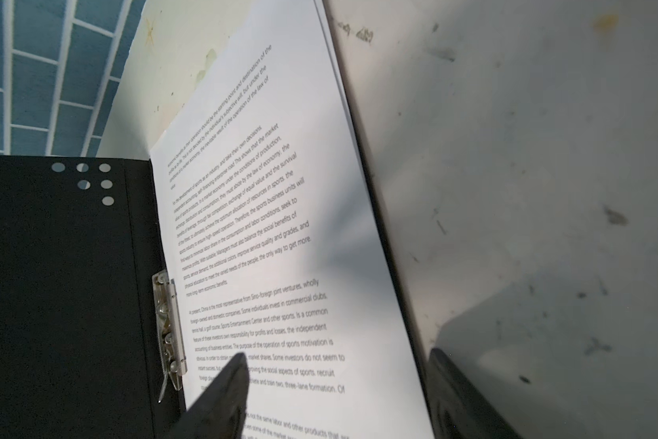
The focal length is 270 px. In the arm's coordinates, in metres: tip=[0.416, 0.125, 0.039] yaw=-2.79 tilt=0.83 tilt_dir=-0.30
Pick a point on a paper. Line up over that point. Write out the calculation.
Paper: pixel (278, 268)
Spot straight below the gripper: (366, 339)
Gap right in the image ≈ -0.054 m
Gap up in the image ≈ 0.022 m
Image right, in the arm's axes = (cos(yaw), sin(yaw)) = (cos(-2.79), sin(-2.79)) = (-0.939, -0.344)
Image up, in the arm's axes = (-sin(yaw), cos(yaw)) = (0.344, -0.939)
Move = gap right × image right + gap up × image up = -0.054 × (-0.939, -0.344) + 0.022 × (0.344, -0.939) = (0.058, -0.002) m
Goal = tip + move = (0.416, 0.125) + (0.058, -0.002) = (0.474, 0.123) m
Distance to move = √(0.058² + (-0.002)²) = 0.058 m
Lined up before moving (within 0.02 m)? 0.058 ≥ 0.02, so no
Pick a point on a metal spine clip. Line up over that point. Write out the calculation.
Metal spine clip: pixel (165, 292)
Spot straight below the gripper: (366, 339)
Gap right in the image ≈ -0.203 m
Gap up in the image ≈ -0.017 m, after correcting for the viewing angle (in raw pixels, the point is above the landing spot)
Image right, in the arm's axes = (cos(yaw), sin(yaw)) = (cos(-2.79), sin(-2.79)) = (-0.939, -0.344)
Image up, in the arm's axes = (-sin(yaw), cos(yaw)) = (0.344, -0.939)
Move = gap right × image right + gap up × image up = -0.203 × (-0.939, -0.344) + (-0.017) × (0.344, -0.939) = (0.185, 0.086) m
Goal = tip + move = (0.416, 0.125) + (0.185, 0.086) = (0.601, 0.211) m
Distance to move = √(0.185² + 0.086²) = 0.204 m
Lined up before moving (within 0.02 m)? 0.204 ≥ 0.02, so no
